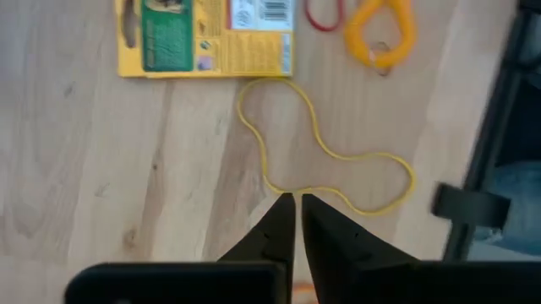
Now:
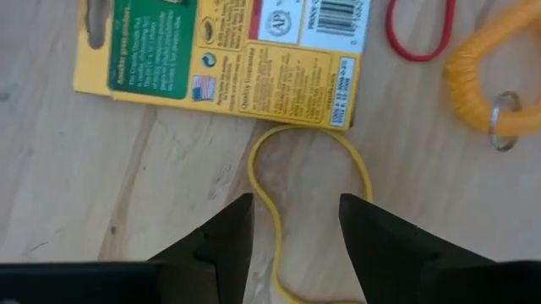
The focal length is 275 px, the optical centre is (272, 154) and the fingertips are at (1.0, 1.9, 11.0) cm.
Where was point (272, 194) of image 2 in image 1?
[255, 124]
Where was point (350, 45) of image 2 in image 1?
[286, 25]
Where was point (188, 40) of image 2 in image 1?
[190, 35]
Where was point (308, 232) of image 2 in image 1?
[282, 145]
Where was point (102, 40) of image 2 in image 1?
[135, 41]
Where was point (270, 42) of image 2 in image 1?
[239, 30]
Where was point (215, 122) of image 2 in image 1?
[211, 85]
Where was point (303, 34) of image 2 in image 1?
[258, 22]
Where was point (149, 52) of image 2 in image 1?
[166, 45]
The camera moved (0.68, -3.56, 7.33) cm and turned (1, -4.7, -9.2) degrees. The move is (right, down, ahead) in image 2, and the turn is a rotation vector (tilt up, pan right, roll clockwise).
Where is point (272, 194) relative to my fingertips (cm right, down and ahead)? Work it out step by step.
In image 1: (255, 124)
Lens distortion: small
Without the rotation = (255, 124) rotated by (-1, 4.7, 9.2) degrees = (282, 128)
Parallax in y = 128 - 194 = -66 px
Pixels from centre = 128 - 154 = -26 px
Depth = (focal length * move down - pixels from centre * move ahead) / parallax = (275 * (-3.56) - (-26) * 7.33) / (-66) = (-979 - (-190.58)) / (-66) = -788.42 / (-66) = 11.9 cm
Right of the camera = (x - centre x) * depth / focal length = (272 - 272) * 11.9 / 275 = 0.0 cm
Down from the camera = (y - centre y) * depth / focal length = (194 - 154) * 11.9 / 275 = 1.7 cm
From the fingertips = (right, down, depth) - fingertips = (0.0, 1.7, 11.9) - (1.0, 1.9, 11.0) = (-1.0, -0.2, 0.9) cm
Would the fingertips close on that exact spot? maybe
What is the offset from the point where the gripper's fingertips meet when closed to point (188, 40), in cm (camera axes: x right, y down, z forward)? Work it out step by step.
In image 1: (190, 35)
Lens distortion: small
Without the rotation = (190, 35) rotated by (-1, 4.7, 9.2) degrees = (233, 33)
Parallax in x = 233 - 188 = 45 px
Pixels from centre = 233 - 272 = -39 px
Depth = (focal length * move right - pixels from centre * move ahead) / parallax = (275 * 0.68 - (-39) * 7.33) / 45 = (187 - (-285.87)) / 45 = 472.87 / 45 = 10.5 cm
Right of the camera = (x - centre x) * depth / focal length = (188 - 272) * 10.5 / 275 = -3.2 cm
Down from the camera = (y - centre y) * depth / focal length = (40 - 154) * 10.5 / 275 = -4.4 cm
From the fingertips = (right, down, depth) - fingertips = (-3.2, -4.4, 10.5) - (1.0, 1.9, 11.0) = (-4.2, -6.3, -0.5) cm
Would the fingertips close on that exact spot? no
